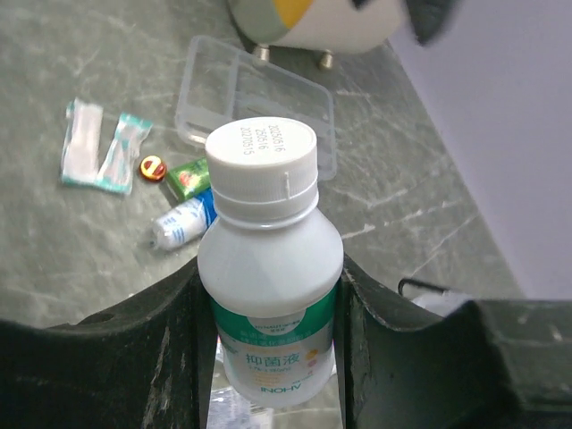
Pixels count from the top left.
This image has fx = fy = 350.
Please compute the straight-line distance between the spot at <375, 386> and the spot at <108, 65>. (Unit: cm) 42.5 cm
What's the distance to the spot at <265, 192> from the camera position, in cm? 9.0 cm
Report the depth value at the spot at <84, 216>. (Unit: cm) 30.8 cm
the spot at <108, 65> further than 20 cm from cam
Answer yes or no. yes
